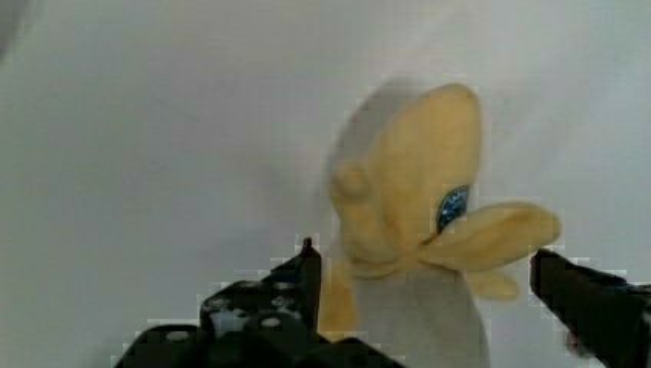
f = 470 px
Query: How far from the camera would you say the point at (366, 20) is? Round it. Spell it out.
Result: eight inches
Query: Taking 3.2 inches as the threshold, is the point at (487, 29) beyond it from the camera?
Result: yes
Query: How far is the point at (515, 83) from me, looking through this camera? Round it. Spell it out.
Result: seven inches
